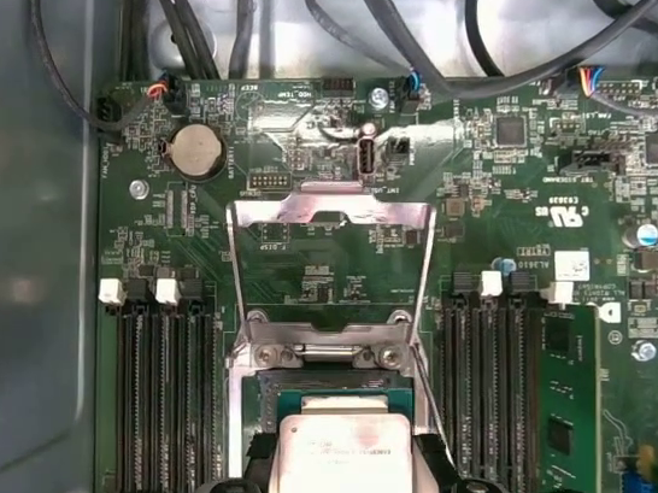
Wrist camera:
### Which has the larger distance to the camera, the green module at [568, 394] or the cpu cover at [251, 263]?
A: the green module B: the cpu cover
B

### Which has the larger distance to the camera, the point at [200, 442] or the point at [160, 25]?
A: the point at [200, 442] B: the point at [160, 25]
B

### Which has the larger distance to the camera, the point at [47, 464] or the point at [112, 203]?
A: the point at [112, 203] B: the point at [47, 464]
A

